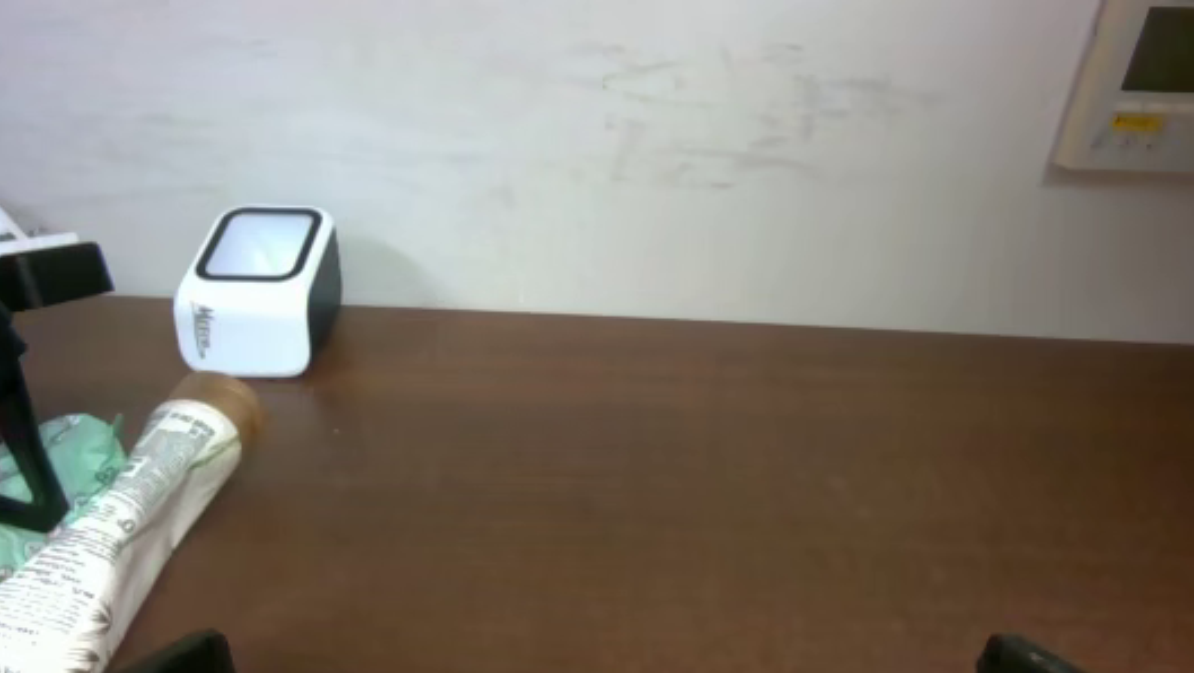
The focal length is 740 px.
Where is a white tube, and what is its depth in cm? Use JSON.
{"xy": [28, 647], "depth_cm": 26.5}
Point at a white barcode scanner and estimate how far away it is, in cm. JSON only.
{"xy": [258, 294], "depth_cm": 49.0}
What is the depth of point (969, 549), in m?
0.380
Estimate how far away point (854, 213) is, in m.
0.585
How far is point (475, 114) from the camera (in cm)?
55.6
